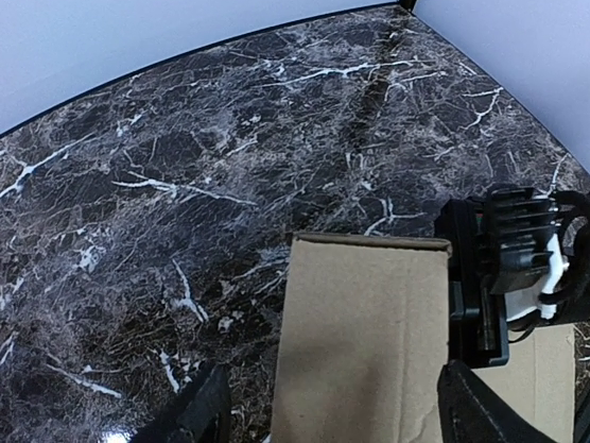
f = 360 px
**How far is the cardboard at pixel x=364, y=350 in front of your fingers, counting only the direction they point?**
Close to 2.1 centimeters.

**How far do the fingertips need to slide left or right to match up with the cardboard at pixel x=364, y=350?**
About 0.9 centimeters to the right, I think.

